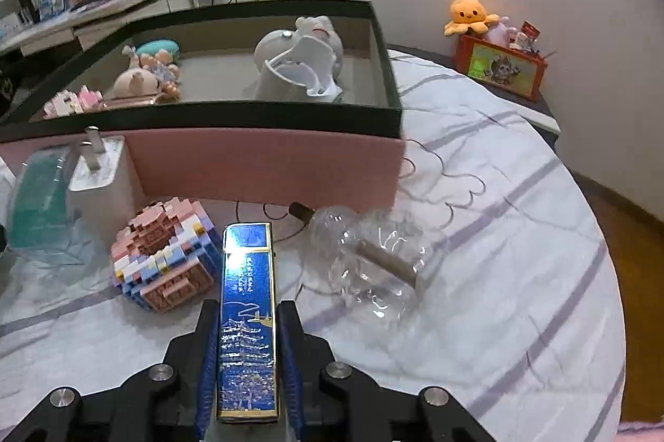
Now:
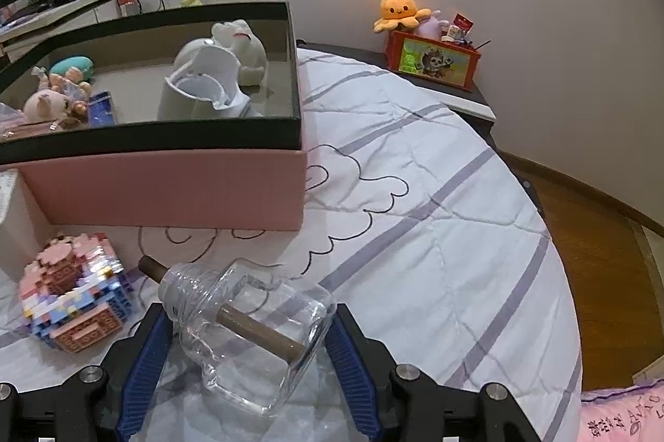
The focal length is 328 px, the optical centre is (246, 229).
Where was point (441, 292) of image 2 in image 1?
[511, 286]
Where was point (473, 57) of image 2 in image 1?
[540, 67]
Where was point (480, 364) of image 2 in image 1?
[541, 355]
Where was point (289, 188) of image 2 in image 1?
[385, 174]
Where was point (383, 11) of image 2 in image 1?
[453, 15]
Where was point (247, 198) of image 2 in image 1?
[346, 180]
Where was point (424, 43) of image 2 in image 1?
[493, 50]
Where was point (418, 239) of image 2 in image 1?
[493, 235]
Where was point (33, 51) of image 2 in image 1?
[113, 34]
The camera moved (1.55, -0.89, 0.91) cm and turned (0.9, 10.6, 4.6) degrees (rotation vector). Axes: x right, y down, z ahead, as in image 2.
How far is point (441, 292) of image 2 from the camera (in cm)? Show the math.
Same point in image 1: (511, 286)
Lens distortion: too large to triangulate
Estimated depth ≈ 12.1 cm
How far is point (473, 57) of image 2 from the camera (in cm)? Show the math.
Same point in image 1: (540, 67)
Lens distortion: too large to triangulate
Estimated depth ≈ 78.3 cm
